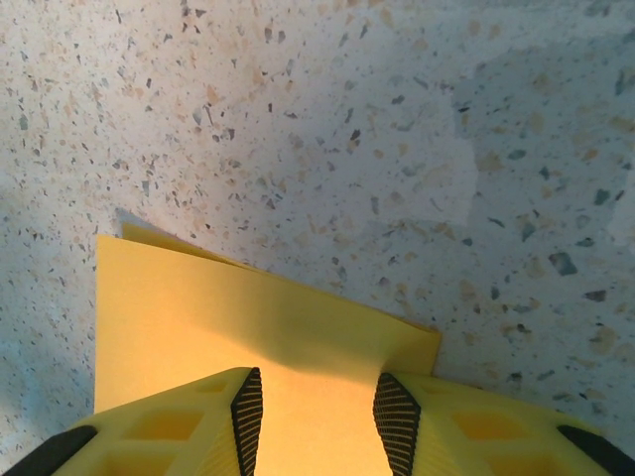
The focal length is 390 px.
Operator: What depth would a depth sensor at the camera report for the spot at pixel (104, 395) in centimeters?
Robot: 14.6cm
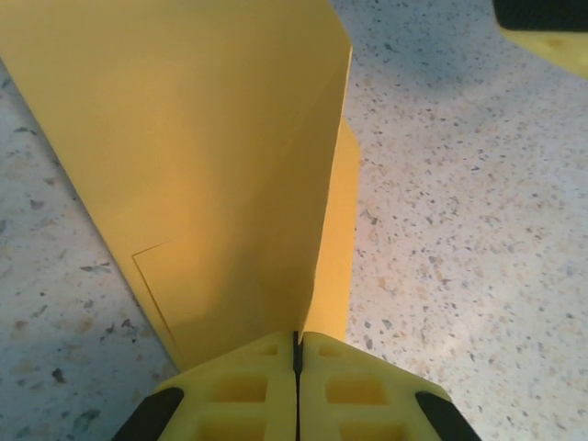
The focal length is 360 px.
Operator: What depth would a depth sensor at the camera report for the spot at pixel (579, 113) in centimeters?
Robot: 21.3cm
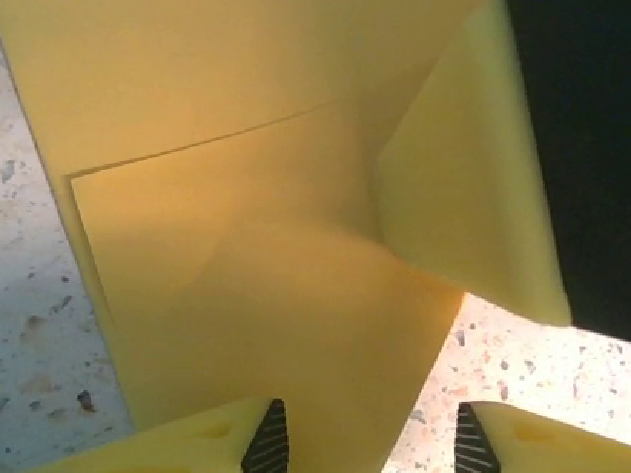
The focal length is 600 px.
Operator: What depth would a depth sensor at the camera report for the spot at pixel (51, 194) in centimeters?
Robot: 10.2cm
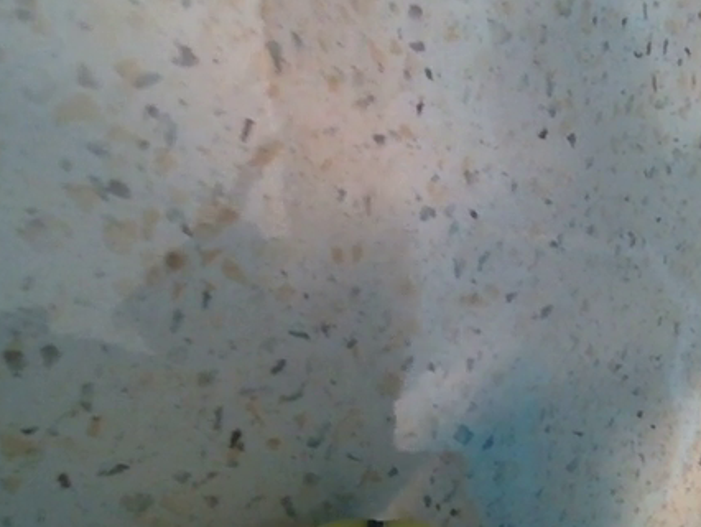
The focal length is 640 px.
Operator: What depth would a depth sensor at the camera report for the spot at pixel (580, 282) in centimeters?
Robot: 12.4cm
